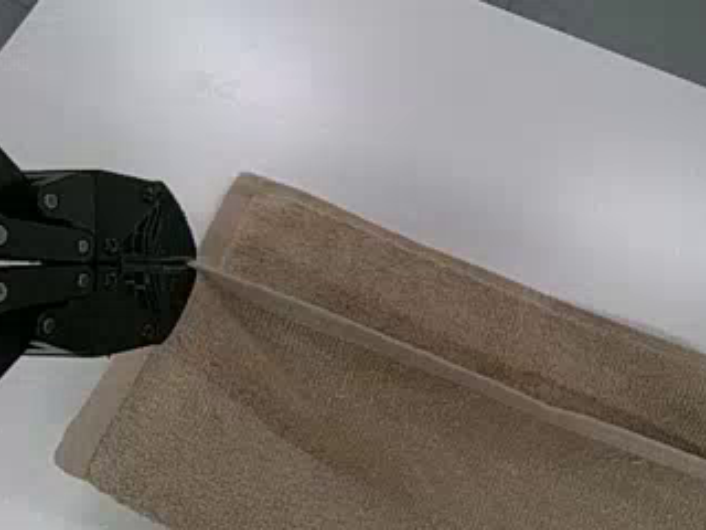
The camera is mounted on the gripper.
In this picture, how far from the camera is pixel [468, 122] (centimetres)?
32.2 cm.

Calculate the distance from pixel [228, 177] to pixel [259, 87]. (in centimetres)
6.8 cm.

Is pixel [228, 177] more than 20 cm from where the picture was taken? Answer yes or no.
Yes.

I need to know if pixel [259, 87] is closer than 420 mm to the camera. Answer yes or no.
Yes.

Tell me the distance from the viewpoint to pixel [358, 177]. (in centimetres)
30.0 cm.

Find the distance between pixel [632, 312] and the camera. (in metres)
0.294 m.

